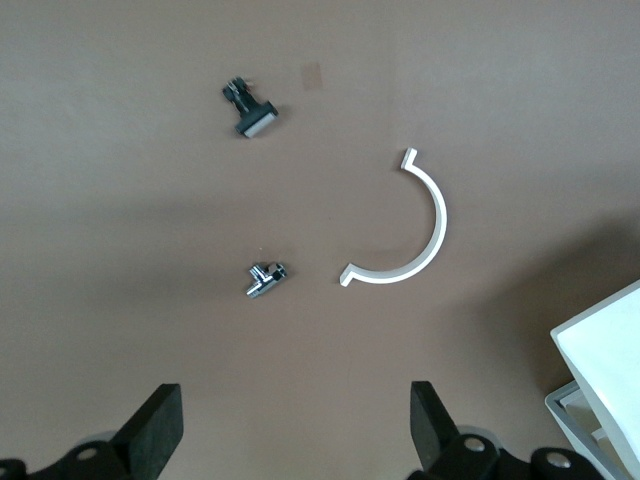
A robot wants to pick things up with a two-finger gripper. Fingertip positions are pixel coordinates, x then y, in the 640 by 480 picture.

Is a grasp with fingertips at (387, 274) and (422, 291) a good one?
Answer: No

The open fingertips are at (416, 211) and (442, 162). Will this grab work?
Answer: Yes

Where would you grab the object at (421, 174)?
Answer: [[421, 241], [442, 250]]

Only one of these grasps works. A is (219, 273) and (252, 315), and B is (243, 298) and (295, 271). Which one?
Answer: B

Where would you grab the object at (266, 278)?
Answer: [[248, 259], [274, 291]]

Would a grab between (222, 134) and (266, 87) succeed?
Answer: Yes

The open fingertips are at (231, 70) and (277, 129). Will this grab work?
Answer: Yes

